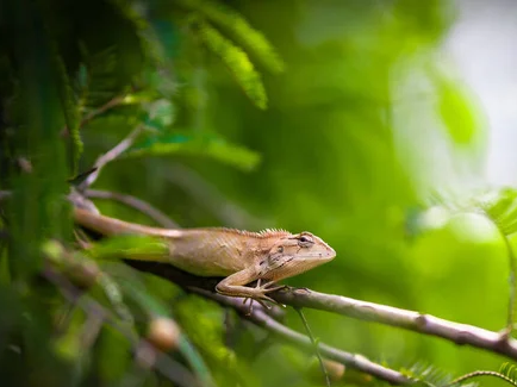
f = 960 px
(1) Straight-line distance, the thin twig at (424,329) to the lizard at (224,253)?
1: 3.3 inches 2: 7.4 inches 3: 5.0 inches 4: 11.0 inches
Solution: 3
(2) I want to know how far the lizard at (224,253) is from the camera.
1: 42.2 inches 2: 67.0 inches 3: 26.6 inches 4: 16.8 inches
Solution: 4
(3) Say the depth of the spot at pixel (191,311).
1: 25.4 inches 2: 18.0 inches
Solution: 2
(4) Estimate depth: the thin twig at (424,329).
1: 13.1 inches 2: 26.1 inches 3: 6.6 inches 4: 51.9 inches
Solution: 1
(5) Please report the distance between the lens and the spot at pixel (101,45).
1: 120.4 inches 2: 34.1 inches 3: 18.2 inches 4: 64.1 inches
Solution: 3
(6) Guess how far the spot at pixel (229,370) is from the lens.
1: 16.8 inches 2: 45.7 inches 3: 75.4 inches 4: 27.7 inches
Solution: 1
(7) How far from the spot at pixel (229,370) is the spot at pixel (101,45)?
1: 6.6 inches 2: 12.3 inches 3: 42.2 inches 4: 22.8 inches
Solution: 1
